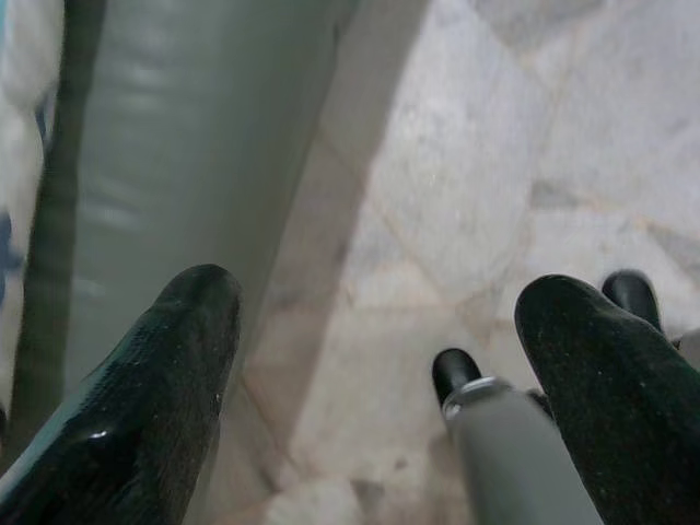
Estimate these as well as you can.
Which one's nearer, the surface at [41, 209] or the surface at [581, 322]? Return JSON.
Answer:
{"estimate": "surface at [581, 322]"}
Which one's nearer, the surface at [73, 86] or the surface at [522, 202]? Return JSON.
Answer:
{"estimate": "surface at [73, 86]"}
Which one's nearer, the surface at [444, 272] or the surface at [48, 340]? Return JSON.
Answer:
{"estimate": "surface at [48, 340]"}
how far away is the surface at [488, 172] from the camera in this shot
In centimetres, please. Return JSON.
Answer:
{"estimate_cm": 66.5}
